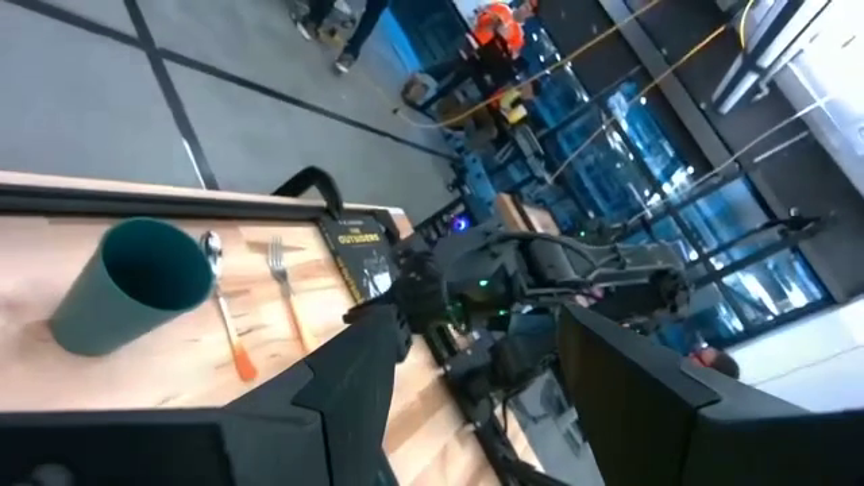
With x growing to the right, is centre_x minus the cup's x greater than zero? Yes
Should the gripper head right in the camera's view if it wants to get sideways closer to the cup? No
